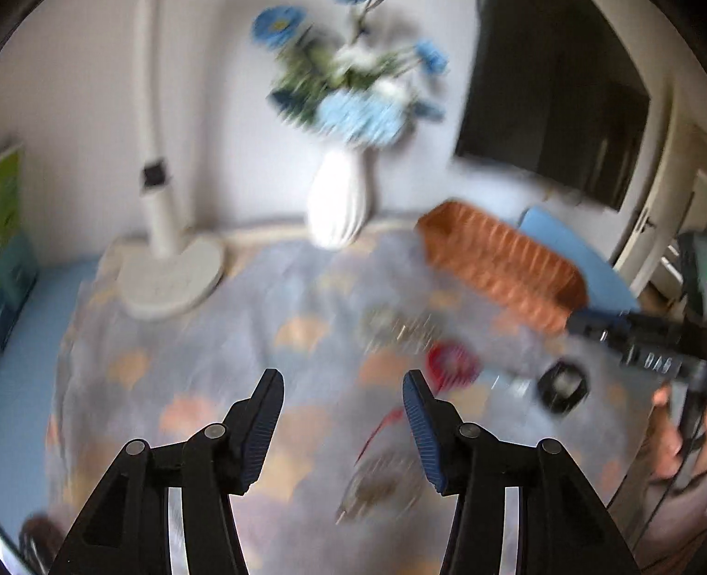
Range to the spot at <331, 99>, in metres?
Close to 0.271 metres.

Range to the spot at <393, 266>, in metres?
Close to 0.411 metres.

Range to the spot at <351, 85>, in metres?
Close to 0.298 metres.

